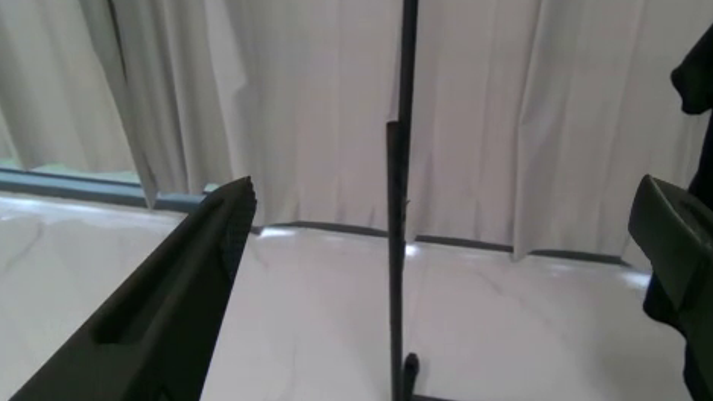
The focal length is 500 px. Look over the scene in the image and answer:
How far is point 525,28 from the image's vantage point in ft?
4.49

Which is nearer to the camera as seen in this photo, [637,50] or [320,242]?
[637,50]

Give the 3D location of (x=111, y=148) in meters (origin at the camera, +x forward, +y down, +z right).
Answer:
(1.904, -0.192, -0.891)

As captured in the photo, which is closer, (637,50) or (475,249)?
(637,50)

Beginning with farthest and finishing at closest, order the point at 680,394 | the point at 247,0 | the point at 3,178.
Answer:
1. the point at 3,178
2. the point at 247,0
3. the point at 680,394

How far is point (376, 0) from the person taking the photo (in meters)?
1.40

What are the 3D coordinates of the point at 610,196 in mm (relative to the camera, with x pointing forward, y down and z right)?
(1542, -12, 833)

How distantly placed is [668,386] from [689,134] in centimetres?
73.0

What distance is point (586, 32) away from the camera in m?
1.33

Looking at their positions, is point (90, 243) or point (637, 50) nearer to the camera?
point (637, 50)

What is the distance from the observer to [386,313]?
4.817 feet

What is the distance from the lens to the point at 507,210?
163.8 centimetres

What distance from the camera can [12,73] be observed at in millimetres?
1858

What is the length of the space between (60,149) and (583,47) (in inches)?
73.99

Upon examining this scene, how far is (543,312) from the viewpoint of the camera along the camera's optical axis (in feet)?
4.71

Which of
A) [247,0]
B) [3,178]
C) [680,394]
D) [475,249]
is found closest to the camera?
[680,394]

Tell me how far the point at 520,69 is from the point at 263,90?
79.8cm

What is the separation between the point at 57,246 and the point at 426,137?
130.1 cm

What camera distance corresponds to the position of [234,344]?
4.521 ft

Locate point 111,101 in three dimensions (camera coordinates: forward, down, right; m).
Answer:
(1.670, -0.320, -0.781)

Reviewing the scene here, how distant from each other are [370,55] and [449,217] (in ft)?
2.01

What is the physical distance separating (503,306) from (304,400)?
0.65 meters

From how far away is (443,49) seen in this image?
145.4cm
